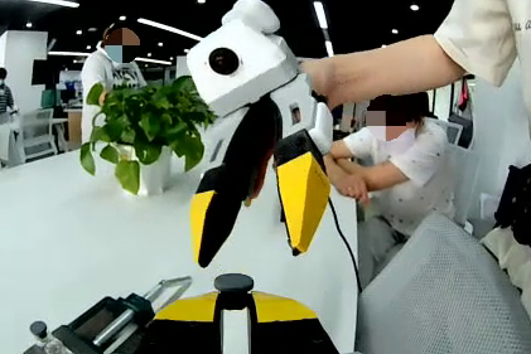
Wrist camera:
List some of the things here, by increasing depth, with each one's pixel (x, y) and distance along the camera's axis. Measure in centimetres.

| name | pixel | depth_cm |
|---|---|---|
| green potted plant | [135, 130] | 58.6 |
| gray mesh chair | [453, 131] | 139.5 |
| gray mesh chair | [38, 141] | 233.0 |

